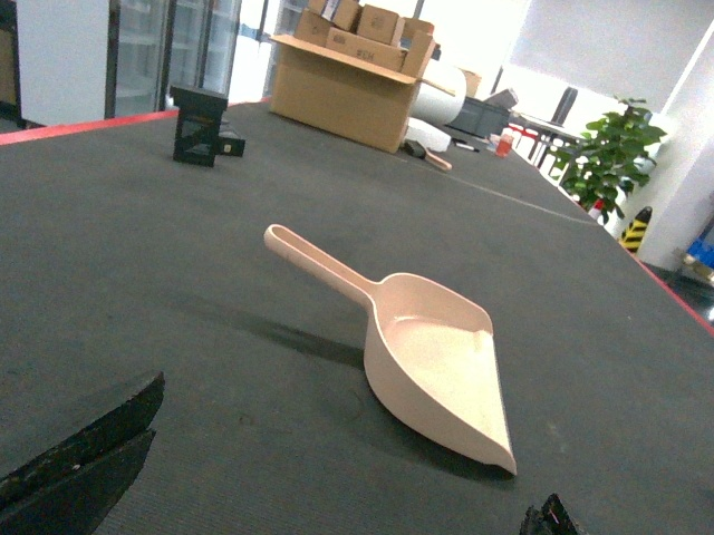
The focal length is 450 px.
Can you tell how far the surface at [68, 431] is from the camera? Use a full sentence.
From where the picture was taken, the surface at [68, 431] is about 7.5 cm away.
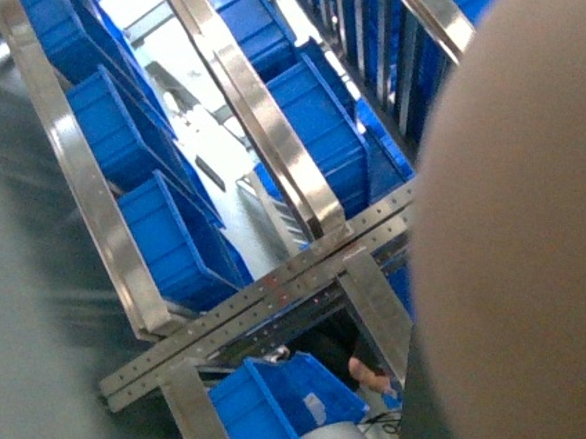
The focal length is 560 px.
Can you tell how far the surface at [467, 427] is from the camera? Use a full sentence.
From where the picture was taken, the surface at [467, 427] is about 6.0 cm away.
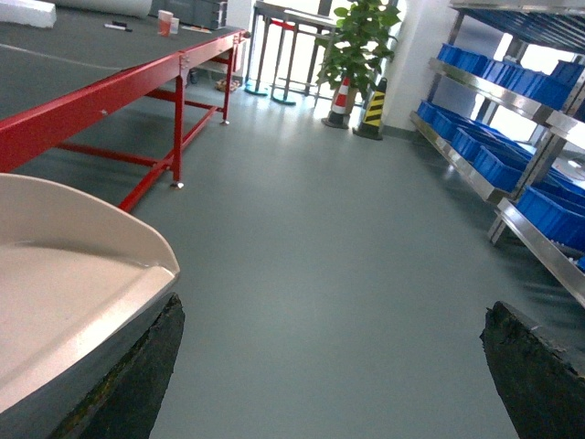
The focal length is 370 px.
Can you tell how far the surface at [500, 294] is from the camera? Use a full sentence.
From where the picture was taken, the surface at [500, 294] is about 208.7 cm away.
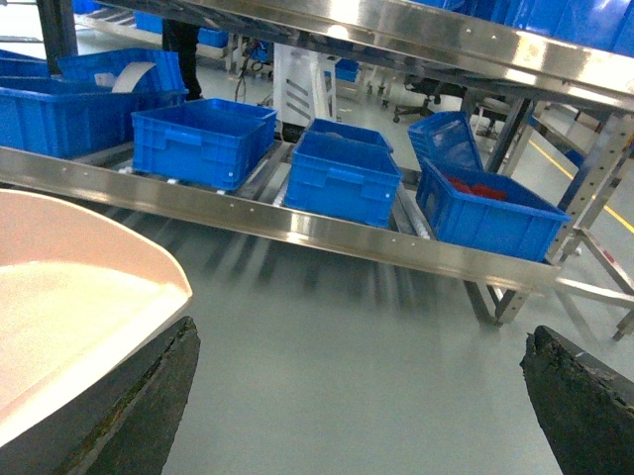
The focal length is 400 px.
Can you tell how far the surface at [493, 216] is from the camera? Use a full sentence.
From where the picture was taken, the surface at [493, 216] is about 110.2 cm away.
